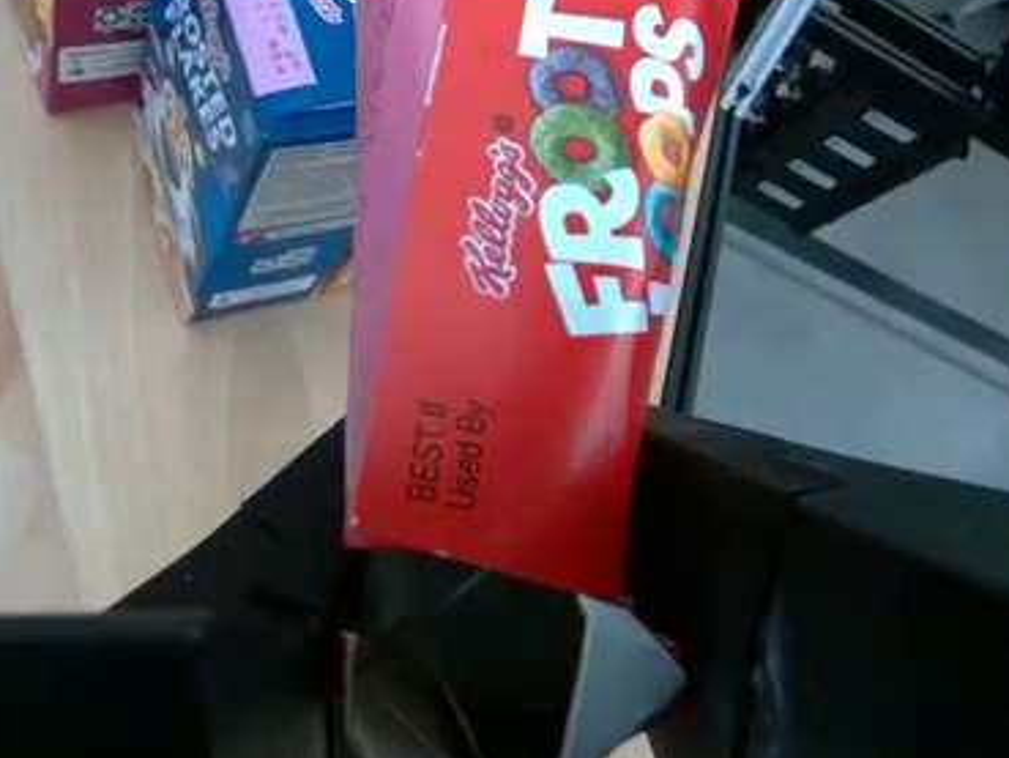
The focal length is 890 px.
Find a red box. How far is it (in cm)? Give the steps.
Position in the image: (542, 195)
Endpoints: (360, 163), (685, 227)
Span in the image = sqrt((685 - 360)^2 + (227 - 163)^2) = 331 px
Physical span: about 2.9 cm
Depth = focal length * physical span / span in the image = 890 * 2.9 / 331 = 7.8 cm
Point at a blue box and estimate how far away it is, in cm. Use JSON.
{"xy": [258, 69], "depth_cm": 17.8}
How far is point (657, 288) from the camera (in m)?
0.07
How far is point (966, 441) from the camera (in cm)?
178.9
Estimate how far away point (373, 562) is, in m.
0.07
